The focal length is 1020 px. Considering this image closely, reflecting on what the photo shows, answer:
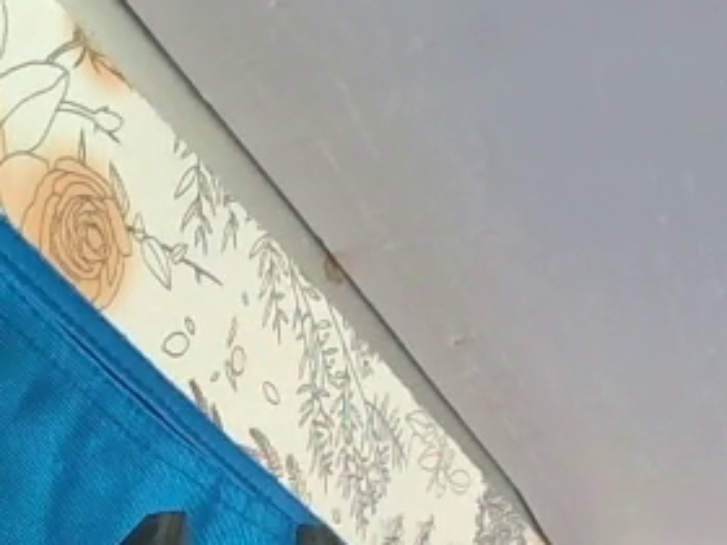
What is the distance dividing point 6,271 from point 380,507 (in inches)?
6.46

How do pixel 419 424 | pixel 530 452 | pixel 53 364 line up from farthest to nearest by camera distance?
pixel 530 452, pixel 419 424, pixel 53 364

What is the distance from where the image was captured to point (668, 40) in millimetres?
214

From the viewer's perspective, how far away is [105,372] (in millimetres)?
177

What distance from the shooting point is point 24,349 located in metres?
0.157

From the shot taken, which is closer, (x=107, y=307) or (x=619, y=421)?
(x=107, y=307)

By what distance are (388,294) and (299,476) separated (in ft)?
0.282

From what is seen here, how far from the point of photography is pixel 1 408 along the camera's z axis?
153 mm

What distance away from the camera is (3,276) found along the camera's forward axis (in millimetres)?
152

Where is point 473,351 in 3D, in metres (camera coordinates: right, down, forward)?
(0.036, 0.027, 0.346)

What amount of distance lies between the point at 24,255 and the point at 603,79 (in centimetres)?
12.8

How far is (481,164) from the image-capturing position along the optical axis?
0.844 feet

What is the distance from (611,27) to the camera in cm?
21.2

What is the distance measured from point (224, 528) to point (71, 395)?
6.0 cm

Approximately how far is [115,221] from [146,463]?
0.046 meters

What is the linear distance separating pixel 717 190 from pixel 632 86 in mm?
43

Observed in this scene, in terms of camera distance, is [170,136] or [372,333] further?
[372,333]

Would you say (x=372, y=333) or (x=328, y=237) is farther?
(x=372, y=333)

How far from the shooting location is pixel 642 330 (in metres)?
0.320

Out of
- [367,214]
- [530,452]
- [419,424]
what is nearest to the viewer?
[367,214]

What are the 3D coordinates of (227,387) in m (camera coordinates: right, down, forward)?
(-0.030, 0.025, 0.219)

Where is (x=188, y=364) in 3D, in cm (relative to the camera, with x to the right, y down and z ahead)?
(-3.6, 1.9, 20.5)

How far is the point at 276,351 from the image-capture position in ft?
0.784
